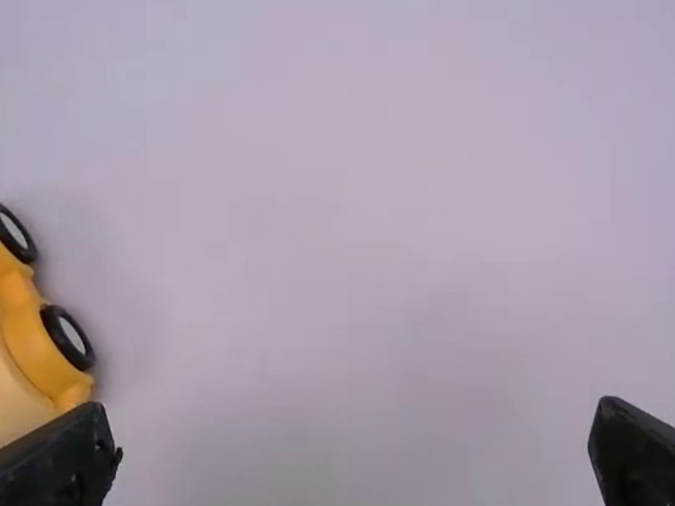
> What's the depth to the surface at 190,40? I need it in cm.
The camera is 23.5 cm from the surface at 190,40.
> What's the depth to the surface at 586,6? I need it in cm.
The camera is 26.8 cm from the surface at 586,6.
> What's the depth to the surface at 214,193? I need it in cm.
The camera is 21.4 cm from the surface at 214,193.
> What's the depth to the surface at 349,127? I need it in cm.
The camera is 23.0 cm from the surface at 349,127.
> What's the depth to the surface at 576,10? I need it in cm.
The camera is 26.6 cm from the surface at 576,10.
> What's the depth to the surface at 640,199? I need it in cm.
The camera is 23.4 cm from the surface at 640,199.
